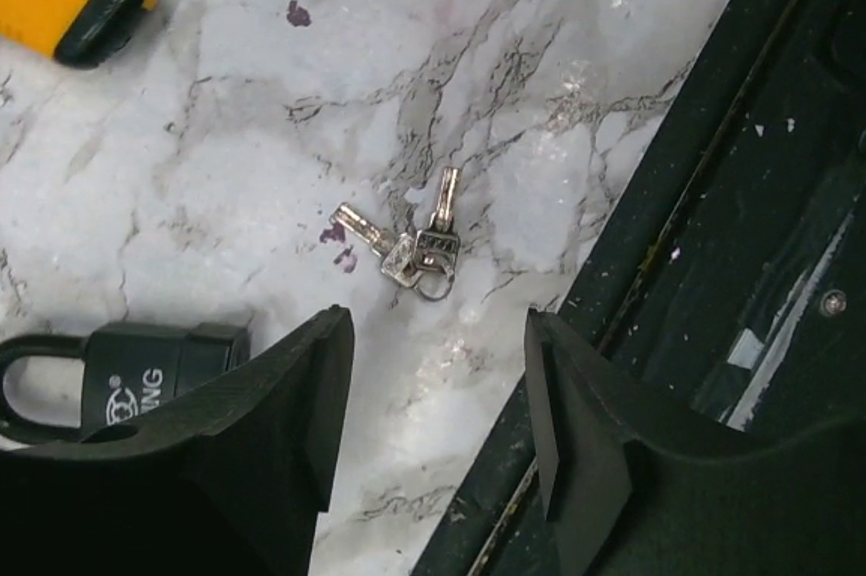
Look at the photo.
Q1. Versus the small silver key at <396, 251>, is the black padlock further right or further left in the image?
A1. Left

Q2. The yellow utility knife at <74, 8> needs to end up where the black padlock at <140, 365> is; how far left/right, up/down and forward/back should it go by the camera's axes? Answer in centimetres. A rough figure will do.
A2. 1cm to the right, 11cm down and 2cm forward

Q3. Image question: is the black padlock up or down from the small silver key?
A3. Down

